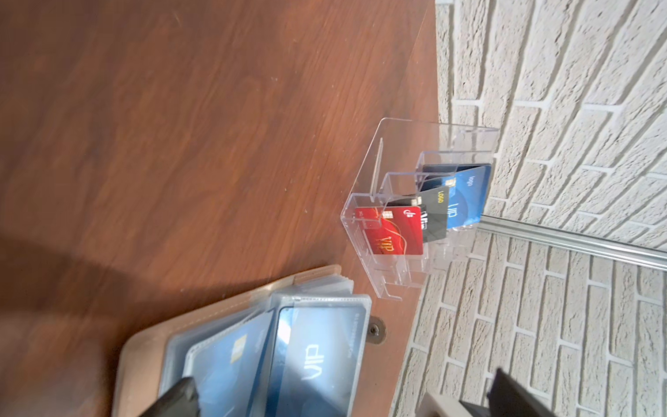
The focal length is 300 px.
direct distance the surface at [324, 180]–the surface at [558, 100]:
46 cm.
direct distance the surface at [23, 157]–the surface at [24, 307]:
4 cm.
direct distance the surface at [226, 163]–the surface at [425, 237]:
23 cm.
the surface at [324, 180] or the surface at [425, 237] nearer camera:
The surface at [324, 180].
